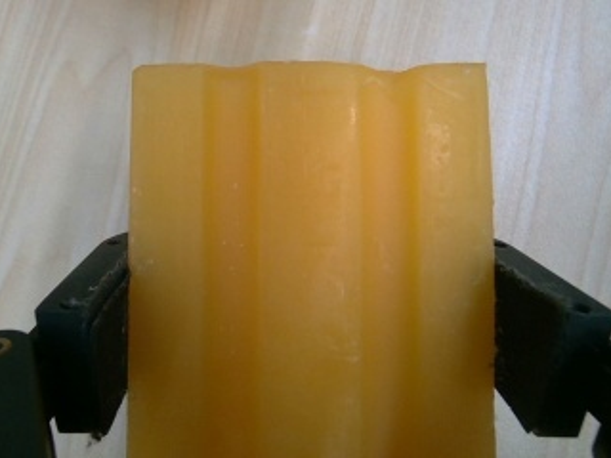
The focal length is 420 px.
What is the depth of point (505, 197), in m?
0.140
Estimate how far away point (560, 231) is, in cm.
13.8
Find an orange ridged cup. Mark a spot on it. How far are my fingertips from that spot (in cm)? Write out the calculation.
Where the fingertips would meet: at (298, 256), depth ≈ 11.4 cm
Orange ridged cup: at (308, 258), depth ≈ 7.3 cm
Forward = object depth − fingertip depth = 7.3 − 11.4 = -4.1 cm
Right of the fingertips ≈ -0.2 cm
Down from the fingertips ≈ -0.2 cm
Distance = √(forward² + right² + down²) = √((-4.1)² + (-0.2)² + (-0.2)²) = 4.1 cm
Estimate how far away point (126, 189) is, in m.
0.155
